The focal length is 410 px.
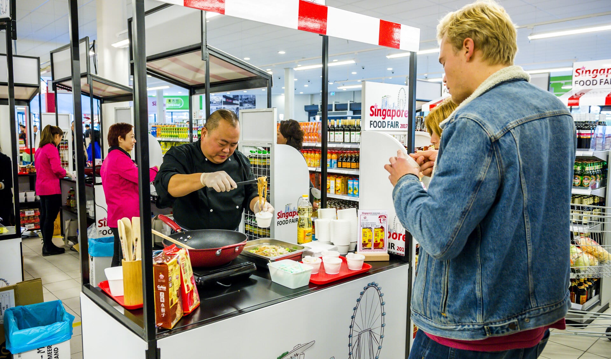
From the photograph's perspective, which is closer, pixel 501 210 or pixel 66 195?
pixel 501 210

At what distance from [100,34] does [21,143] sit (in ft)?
21.3

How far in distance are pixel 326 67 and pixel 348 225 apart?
46.8 inches

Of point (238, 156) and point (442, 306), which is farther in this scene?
point (238, 156)

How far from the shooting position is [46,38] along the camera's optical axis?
13.6 metres

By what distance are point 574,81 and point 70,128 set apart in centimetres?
1007

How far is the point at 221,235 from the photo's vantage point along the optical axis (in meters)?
2.29

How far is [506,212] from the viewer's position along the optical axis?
117cm

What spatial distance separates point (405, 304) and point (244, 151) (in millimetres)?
2314

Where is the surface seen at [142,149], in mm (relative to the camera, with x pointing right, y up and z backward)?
(-570, 105, -1433)

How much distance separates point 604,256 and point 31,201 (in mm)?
8864

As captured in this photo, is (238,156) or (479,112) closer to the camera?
(479,112)

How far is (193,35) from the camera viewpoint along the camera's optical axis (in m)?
3.45

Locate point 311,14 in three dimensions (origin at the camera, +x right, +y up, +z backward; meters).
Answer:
(0.03, 0.84, -2.09)

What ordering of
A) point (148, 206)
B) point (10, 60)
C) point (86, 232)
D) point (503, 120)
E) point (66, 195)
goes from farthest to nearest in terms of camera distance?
point (66, 195)
point (10, 60)
point (86, 232)
point (148, 206)
point (503, 120)

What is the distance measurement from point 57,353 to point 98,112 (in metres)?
6.71

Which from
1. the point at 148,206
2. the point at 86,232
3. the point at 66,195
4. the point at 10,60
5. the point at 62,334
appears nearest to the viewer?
the point at 148,206

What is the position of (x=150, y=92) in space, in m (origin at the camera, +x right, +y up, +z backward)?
(-10.29, 5.78, -27.14)

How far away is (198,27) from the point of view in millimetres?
3377

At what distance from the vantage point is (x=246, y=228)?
4.27 m

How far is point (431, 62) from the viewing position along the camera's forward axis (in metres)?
17.0

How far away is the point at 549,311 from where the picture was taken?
49.0 inches

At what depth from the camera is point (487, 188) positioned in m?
1.13
